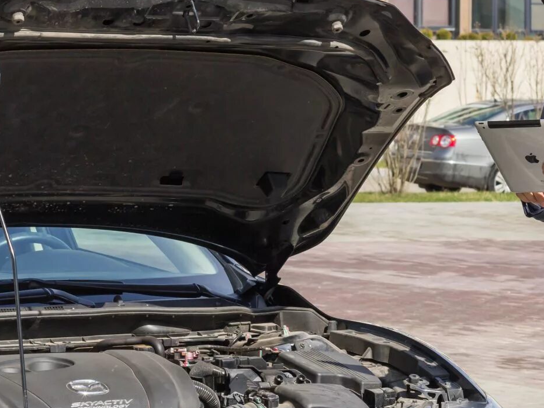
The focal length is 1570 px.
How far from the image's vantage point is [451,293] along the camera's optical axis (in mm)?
13044

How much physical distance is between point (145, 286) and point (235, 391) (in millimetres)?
838

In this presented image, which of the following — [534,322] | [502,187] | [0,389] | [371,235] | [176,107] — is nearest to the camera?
[0,389]

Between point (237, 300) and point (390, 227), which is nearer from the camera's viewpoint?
point (237, 300)

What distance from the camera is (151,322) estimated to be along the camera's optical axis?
481 cm

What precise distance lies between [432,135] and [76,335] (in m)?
19.2

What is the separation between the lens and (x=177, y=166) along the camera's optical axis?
5108mm

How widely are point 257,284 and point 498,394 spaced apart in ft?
11.7

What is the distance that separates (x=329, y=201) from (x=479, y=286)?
8.50 meters

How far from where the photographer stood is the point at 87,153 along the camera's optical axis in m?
4.93

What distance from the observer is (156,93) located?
481cm

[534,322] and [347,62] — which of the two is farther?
[534,322]

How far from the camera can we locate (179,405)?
13.2ft

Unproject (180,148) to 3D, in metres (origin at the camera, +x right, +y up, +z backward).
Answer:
(-0.29, 0.18, -5.05)

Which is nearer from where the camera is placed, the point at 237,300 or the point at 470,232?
the point at 237,300

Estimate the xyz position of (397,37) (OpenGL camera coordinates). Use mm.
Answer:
(357, 477, -4475)

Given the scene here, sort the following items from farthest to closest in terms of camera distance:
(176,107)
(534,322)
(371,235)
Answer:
(371,235) > (534,322) > (176,107)

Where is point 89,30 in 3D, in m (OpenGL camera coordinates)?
(-0.49, 0.47, -4.26)

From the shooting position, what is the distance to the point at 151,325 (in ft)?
15.7

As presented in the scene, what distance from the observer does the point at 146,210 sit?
206 inches

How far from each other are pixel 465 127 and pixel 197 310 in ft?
63.3

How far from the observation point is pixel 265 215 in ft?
17.4

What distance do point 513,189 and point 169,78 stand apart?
1217 mm
